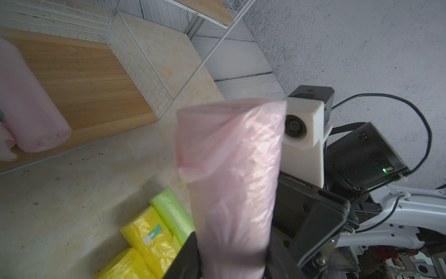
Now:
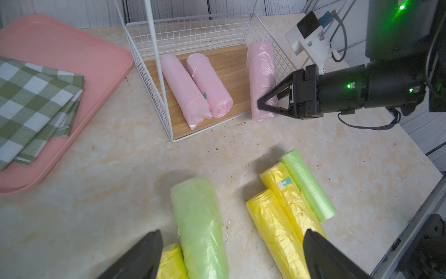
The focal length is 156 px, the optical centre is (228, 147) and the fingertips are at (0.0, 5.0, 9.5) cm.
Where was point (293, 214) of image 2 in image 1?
[162, 271]
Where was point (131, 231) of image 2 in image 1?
out of view
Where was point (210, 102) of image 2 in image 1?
[12, 129]
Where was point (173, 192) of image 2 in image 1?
out of view
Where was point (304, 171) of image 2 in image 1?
[177, 212]
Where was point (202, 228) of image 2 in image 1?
out of view
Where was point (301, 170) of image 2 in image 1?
[174, 212]
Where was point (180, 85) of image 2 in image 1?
out of view
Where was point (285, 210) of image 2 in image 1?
[152, 269]
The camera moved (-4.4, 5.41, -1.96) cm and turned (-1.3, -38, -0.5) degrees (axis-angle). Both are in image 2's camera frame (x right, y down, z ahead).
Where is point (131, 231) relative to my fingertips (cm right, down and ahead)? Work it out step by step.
Same point in image 1: out of view, so can't triangulate
Depth by eye: about 22.9 cm
Right of the camera: about -14.3 cm
Down from the camera: about 11.4 cm
Offset = (right, down, depth) - fingertips = (-14.3, 11.4, 22.9) - (0.0, 5.0, 9.5) = (-14.3, 6.4, 13.4) cm
Would closing now pinch that exact spot? no
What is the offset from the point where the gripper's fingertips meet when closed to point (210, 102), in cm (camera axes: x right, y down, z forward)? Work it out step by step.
Same point in image 1: (12, 129)
Lens distortion: small, but non-square pixels can throw off triangulation
Depth by eye: about 28.9 cm
Right of the camera: about -3.4 cm
Down from the camera: about -7.7 cm
Offset = (right, down, depth) - fingertips = (-3.4, -7.7, 28.9) - (0.0, 5.0, 9.5) = (-3.4, -12.7, 19.4) cm
Would closing now pinch that exact spot? no
